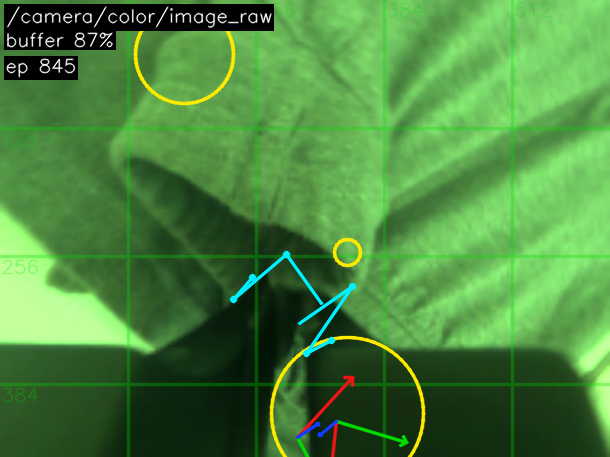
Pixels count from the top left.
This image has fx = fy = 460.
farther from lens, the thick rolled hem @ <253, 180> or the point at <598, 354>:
The point at <598, 354>.
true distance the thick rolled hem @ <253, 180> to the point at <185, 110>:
0.023 meters.
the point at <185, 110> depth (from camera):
0.105 meters.
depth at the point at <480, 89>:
0.157 meters.
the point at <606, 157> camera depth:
0.192 meters.
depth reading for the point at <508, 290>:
0.179 meters.
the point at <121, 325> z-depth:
0.156 meters.
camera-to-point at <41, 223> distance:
0.110 meters.
